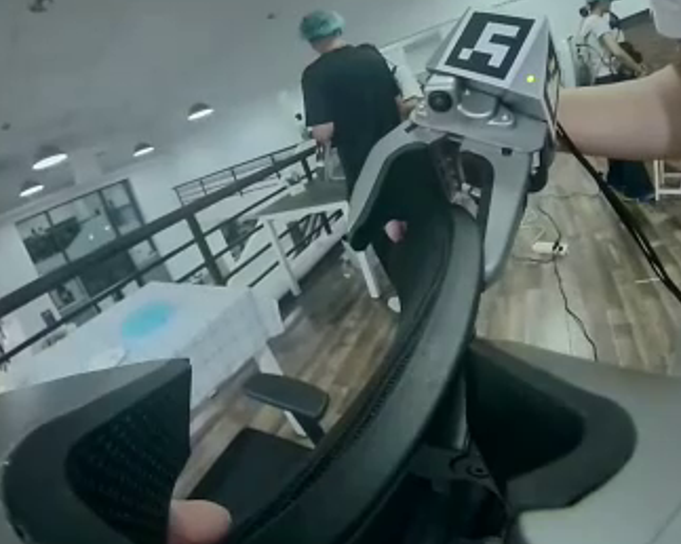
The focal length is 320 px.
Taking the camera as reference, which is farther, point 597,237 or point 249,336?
point 597,237

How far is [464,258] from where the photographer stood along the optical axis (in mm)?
163

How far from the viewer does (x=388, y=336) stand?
181.5cm

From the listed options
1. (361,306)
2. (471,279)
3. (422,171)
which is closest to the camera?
(471,279)

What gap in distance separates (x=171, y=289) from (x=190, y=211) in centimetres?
79.3

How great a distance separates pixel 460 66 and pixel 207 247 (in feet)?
6.725

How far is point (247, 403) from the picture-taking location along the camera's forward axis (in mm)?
1692

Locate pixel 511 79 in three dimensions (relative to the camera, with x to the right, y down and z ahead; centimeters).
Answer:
(11.6, -12.0, 17.1)

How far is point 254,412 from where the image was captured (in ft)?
5.362

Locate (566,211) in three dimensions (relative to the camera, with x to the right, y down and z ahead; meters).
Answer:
(1.748, -0.382, 2.179)

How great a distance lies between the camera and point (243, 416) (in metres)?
1.629

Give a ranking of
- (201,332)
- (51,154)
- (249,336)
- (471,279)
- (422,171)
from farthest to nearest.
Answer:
(51,154)
(249,336)
(201,332)
(422,171)
(471,279)

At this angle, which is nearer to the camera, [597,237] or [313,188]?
[597,237]

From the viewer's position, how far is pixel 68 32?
220.2cm

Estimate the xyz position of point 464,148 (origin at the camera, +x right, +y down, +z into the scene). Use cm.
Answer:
(9.1, -8.5, 20.9)

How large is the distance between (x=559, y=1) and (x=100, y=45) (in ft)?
20.842

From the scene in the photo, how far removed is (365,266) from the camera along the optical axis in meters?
2.094

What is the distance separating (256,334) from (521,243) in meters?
1.868

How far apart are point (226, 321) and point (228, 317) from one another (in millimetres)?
15

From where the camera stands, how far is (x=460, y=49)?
0.192 metres

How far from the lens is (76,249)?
6.251 m

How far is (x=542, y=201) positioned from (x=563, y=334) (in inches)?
61.71

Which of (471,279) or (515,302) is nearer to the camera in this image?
(471,279)
